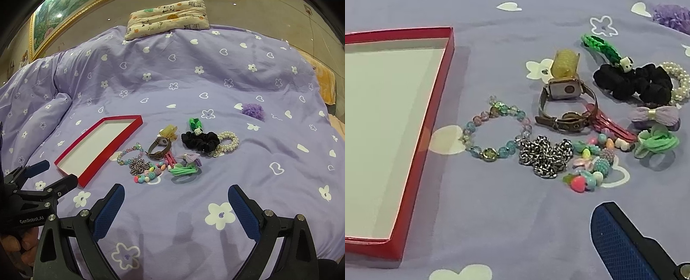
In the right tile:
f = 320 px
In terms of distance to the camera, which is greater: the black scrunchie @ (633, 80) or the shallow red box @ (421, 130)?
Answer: the black scrunchie
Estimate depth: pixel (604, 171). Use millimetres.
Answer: roughly 248 millimetres
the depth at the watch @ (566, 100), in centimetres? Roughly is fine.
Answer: roughly 32 centimetres
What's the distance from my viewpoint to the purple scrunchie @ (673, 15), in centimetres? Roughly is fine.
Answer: roughly 44 centimetres
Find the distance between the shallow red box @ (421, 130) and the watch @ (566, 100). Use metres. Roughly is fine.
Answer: roughly 0.15 metres
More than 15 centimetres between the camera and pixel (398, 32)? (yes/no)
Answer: yes
